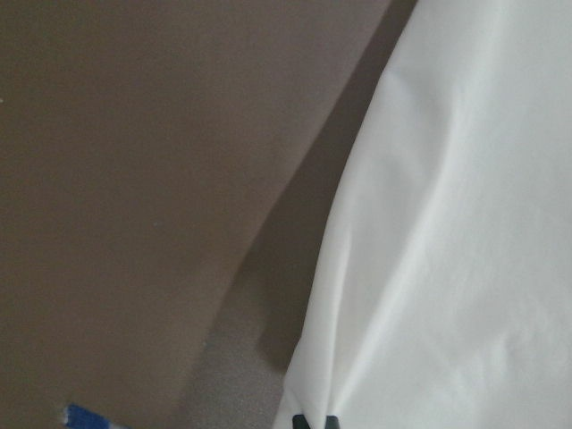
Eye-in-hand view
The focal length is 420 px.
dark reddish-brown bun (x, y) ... Can't see any dark reddish-brown bun
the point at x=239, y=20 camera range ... 17 cm
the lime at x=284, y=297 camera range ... Lime not found
